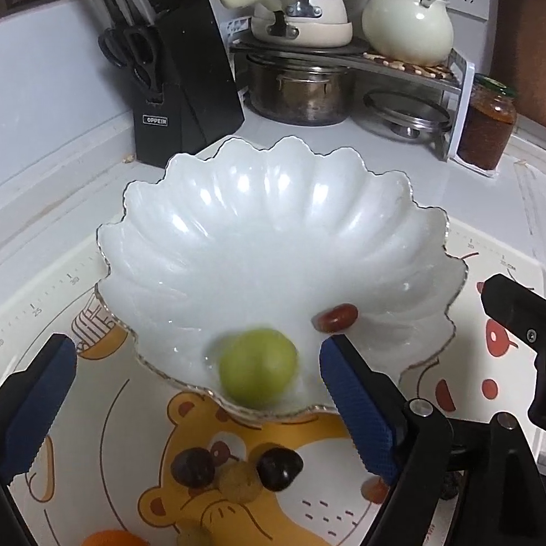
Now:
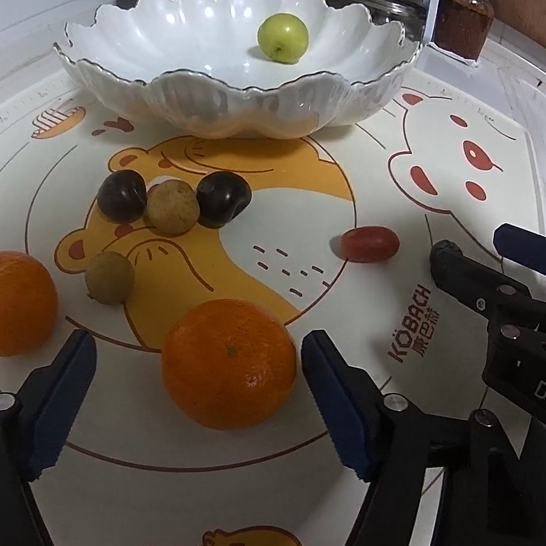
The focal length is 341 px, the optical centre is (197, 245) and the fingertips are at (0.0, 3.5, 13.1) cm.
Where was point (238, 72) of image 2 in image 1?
[279, 272]
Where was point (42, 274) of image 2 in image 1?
out of view
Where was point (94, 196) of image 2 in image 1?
[162, 451]
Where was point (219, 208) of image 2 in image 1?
[278, 484]
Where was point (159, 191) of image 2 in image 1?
[230, 480]
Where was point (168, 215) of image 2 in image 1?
[237, 496]
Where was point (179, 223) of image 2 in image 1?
[246, 499]
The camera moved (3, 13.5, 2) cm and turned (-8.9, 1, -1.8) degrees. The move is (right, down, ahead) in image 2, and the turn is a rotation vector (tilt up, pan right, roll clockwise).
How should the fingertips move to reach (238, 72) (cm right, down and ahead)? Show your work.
Match in image 1: (279, 272)
Lens distortion: too large to triangulate
Estimated depth ≈ 27.7 cm
Right of the camera ≈ 3.6 cm
Down from the camera ≈ -15.5 cm
Offset = (right, down, depth) − fingertips = (3.6, -15.5, 27.7) − (0.0, 3.5, 13.1) = (3.6, -19.0, 14.6) cm
Is that point where the fingertips would close? no
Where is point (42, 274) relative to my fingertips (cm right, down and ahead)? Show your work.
Match in image 1: out of view, so can't triangulate
Estimated depth ≈ 13.4 cm
Right of the camera ≈ -6.6 cm
Down from the camera ≈ 1.2 cm
Offset = (right, down, depth) − fingertips = (-6.6, 1.2, 13.4) − (0.0, 3.5, 13.1) = (-6.6, -2.3, 0.3) cm
Is that point where the fingertips would close? no
